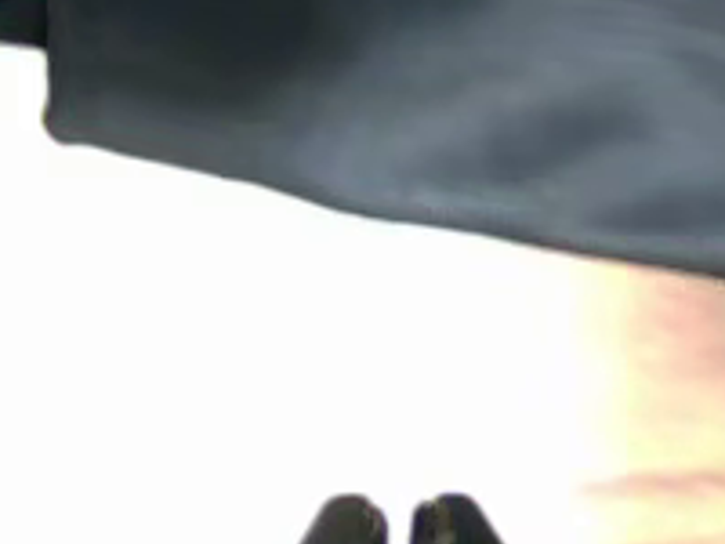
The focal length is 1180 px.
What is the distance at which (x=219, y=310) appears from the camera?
0.168 metres

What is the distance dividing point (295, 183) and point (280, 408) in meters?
0.040

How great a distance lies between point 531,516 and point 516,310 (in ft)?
0.135

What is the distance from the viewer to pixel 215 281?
166 millimetres

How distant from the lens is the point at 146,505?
0.185m

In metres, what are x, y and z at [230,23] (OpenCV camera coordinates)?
(-0.016, -0.029, 0.137)

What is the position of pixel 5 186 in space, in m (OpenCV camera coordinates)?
(-0.046, -0.011, 0.153)

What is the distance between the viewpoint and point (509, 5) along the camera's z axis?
0.144 meters

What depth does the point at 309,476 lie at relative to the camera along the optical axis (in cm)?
18.6

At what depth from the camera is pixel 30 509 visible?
0.182m

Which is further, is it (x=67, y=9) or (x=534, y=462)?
(x=534, y=462)

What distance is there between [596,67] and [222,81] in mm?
48

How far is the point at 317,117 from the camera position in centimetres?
14.8

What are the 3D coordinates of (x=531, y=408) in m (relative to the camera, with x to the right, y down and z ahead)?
(0.026, 0.021, 0.186)

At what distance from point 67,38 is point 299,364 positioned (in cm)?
6.2

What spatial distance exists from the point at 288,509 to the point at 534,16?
0.088m

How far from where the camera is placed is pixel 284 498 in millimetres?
188

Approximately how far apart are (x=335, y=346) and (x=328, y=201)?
0.026 metres

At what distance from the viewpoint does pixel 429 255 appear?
169 millimetres
